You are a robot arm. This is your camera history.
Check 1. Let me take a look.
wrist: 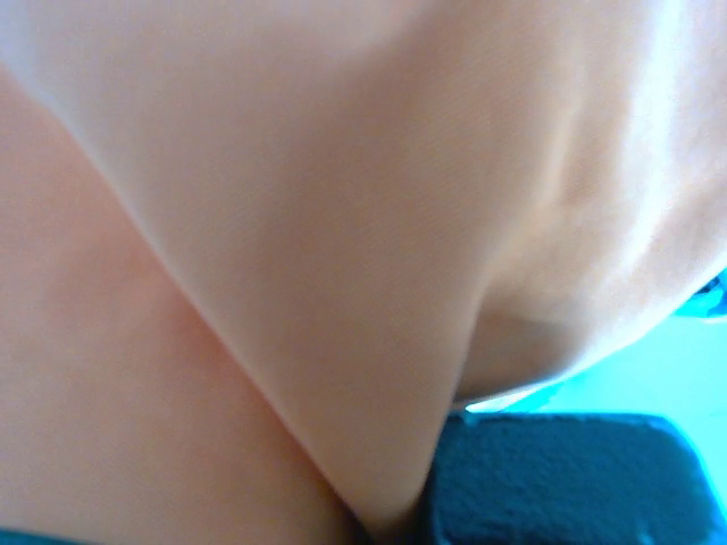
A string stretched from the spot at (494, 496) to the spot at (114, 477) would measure 27 mm.
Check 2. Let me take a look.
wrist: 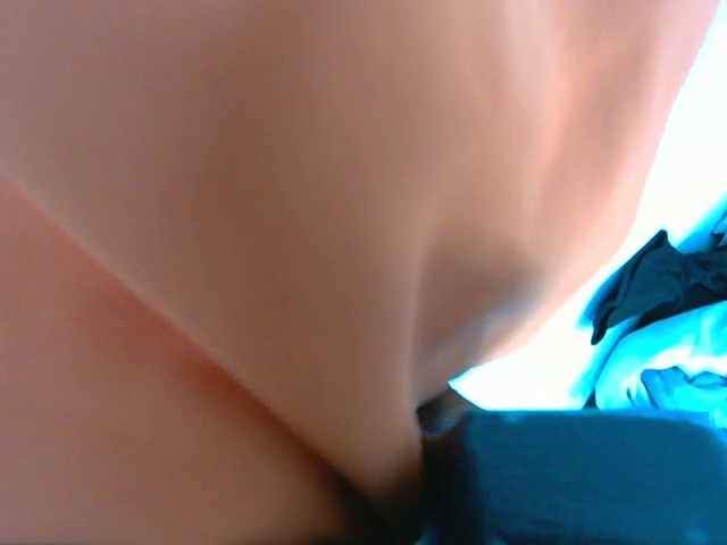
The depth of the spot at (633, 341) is 610 mm.
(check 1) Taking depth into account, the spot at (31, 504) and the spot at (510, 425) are 34 mm apart.
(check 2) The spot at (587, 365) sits 638 mm from the camera.
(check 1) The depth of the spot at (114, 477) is 31 mm.
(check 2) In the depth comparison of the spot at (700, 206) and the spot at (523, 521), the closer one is the spot at (523, 521).
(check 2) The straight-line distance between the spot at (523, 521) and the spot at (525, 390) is 559 mm.
